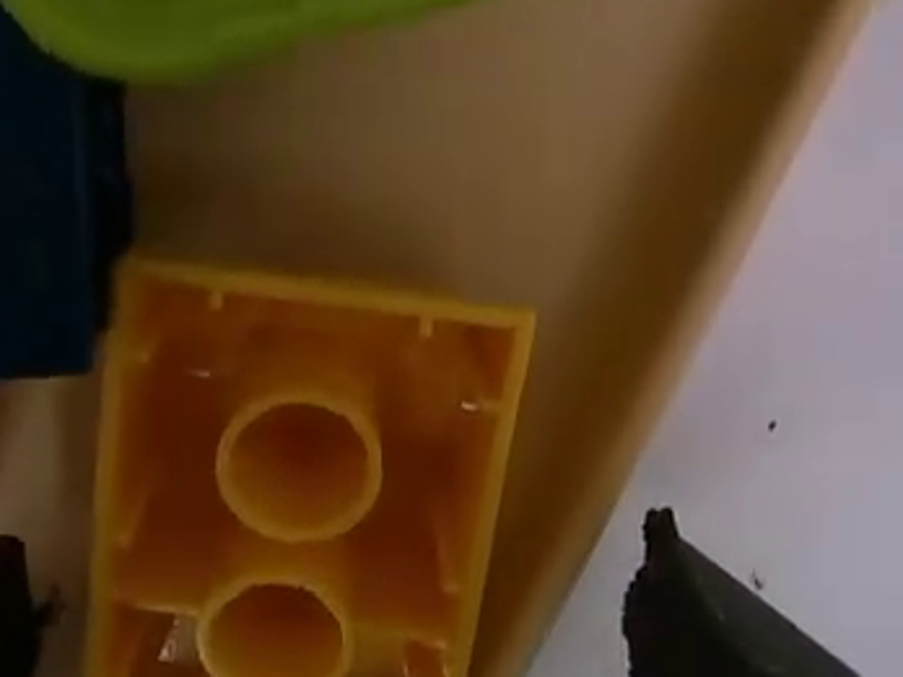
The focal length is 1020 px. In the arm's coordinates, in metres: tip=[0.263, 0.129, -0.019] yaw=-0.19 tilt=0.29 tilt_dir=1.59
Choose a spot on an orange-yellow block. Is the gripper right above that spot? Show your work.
Orange-yellow block: pixel (304, 494)
Spot straight below the gripper: (325, 597)
Offset right in the image ≈ 0.000 m
Offset up in the image ≈ 0.016 m
Image right, in the arm's axes = (cos(yaw), sin(yaw)) = (cos(-0.19), sin(-0.19)) = (0.982, -0.189)
Image up, in the arm's axes = (-sin(yaw), cos(yaw)) = (0.189, 0.982)
Move = offset right × image right + offset up × image up = 0.000 × (0.982, -0.189) + 0.016 × (0.189, 0.982) = (0.003, 0.016) m
Target = tip + move = (0.263, 0.129) + (0.003, 0.016) = (0.266, 0.145) m
Length of the move = √(0.003² + 0.016²) = 0.016 m
Lined up (within 0.02 m)? 0.016 < 0.02, so yes
